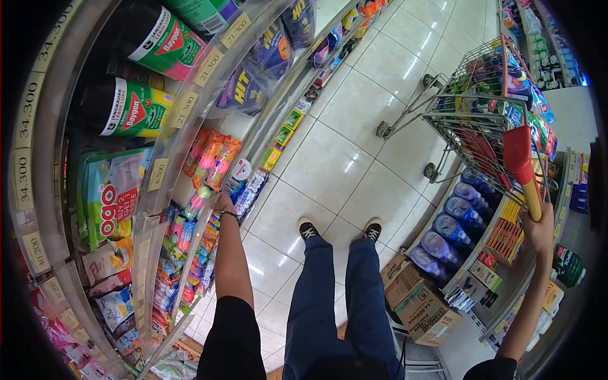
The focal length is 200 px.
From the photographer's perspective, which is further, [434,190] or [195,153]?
[434,190]

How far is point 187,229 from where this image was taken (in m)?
0.484

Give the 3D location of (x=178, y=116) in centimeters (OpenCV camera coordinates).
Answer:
(-16.2, -8.8, 19.5)

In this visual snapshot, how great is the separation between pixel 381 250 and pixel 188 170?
1202mm

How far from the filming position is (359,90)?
3.367 feet

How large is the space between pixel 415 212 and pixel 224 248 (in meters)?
1.161

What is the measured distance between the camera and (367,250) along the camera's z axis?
1040 mm

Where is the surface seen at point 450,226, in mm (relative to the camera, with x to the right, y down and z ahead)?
(822, 225, 874)

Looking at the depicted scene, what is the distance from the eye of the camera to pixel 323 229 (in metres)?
1.168

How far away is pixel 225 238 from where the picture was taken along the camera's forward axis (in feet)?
1.483

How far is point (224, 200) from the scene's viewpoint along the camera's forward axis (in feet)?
1.991

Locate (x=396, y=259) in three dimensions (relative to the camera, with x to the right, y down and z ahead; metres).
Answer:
(0.604, 0.489, 1.140)

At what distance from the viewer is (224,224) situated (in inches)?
19.91

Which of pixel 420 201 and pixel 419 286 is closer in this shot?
pixel 419 286

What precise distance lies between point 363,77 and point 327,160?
0.569m

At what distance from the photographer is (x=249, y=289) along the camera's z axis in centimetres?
36.1

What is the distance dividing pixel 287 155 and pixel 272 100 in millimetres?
661

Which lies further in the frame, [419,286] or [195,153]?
[419,286]

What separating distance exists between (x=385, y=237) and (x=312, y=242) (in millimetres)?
487

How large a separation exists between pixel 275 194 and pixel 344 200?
16.58 inches

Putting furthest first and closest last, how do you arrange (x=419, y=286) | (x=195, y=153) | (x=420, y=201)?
(x=420, y=201) → (x=419, y=286) → (x=195, y=153)

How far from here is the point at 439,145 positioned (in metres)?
1.070

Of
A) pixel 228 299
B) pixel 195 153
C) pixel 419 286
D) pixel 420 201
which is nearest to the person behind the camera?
pixel 228 299
